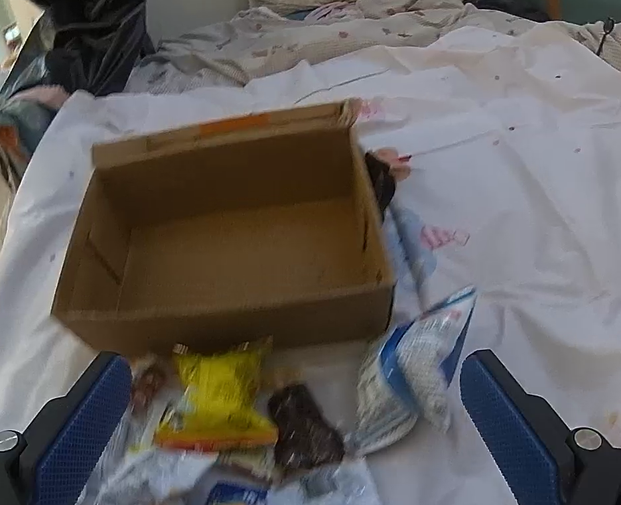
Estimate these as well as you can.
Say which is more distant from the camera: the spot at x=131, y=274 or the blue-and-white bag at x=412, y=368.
The spot at x=131, y=274.
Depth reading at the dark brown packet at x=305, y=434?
27 cm.
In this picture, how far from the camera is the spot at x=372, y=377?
27 cm.
